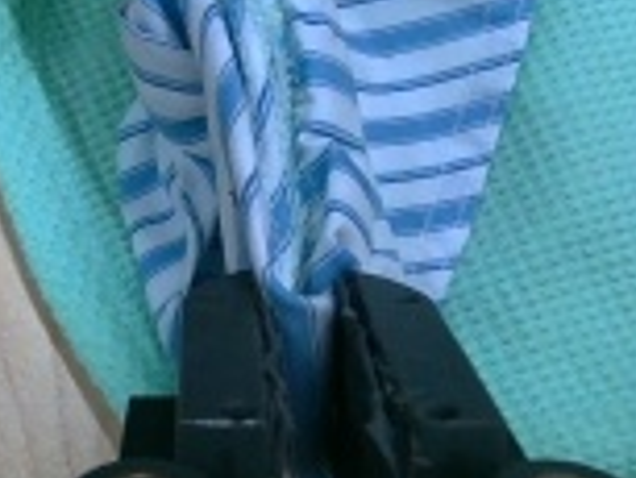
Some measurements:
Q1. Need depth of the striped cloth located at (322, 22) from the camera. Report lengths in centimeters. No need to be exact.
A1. 13 centimetres.

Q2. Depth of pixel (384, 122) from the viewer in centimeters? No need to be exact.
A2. 14 centimetres.

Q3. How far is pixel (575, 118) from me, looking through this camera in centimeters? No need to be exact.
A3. 16 centimetres.

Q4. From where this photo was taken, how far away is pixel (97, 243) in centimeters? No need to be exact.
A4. 14 centimetres.

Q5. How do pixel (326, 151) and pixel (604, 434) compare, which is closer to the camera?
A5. Pixel (326, 151).

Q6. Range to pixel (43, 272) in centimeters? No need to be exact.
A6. 14 centimetres.

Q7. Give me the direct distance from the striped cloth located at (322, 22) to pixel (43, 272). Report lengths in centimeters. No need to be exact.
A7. 6 centimetres.

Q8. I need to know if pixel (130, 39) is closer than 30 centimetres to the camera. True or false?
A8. True.

